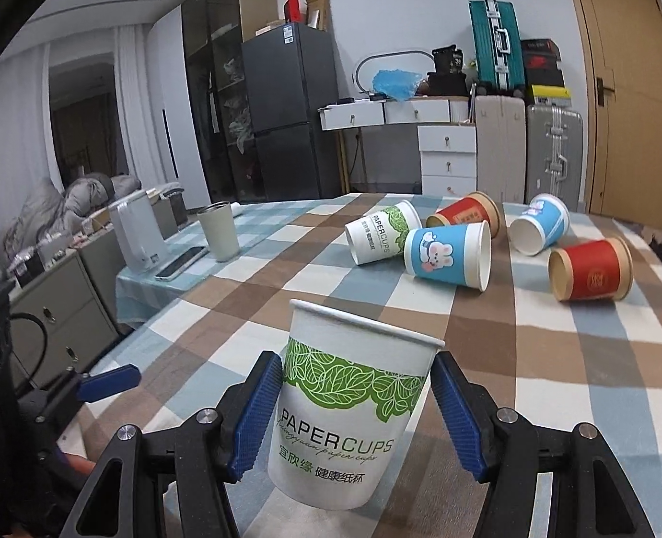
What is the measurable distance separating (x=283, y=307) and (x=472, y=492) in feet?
0.831

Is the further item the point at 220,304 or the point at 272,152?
the point at 272,152

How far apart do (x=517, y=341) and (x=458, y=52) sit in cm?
177.9

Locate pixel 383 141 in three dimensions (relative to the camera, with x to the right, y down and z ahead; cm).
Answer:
(38.5, -99.0, 209.6)

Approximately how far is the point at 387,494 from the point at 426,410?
0.218 feet

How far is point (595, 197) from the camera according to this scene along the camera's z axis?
1493 millimetres

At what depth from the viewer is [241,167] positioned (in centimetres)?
244.9

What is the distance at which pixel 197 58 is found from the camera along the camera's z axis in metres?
2.004

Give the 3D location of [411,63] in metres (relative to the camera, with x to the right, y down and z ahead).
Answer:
(0.530, -1.476, 1.658)

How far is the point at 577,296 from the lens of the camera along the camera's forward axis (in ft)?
0.707

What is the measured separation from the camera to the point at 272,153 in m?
2.072

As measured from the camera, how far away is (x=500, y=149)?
137.3 cm

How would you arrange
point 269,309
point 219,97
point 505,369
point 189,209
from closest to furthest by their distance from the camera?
point 505,369 < point 269,309 < point 219,97 < point 189,209

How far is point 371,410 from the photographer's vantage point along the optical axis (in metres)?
0.090

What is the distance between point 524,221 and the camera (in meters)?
0.315

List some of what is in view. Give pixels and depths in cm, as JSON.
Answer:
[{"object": "checked tablecloth", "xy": [558, 386], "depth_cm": 15.7}]

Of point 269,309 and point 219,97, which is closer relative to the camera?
point 269,309

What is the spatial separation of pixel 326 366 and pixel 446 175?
1.789 meters
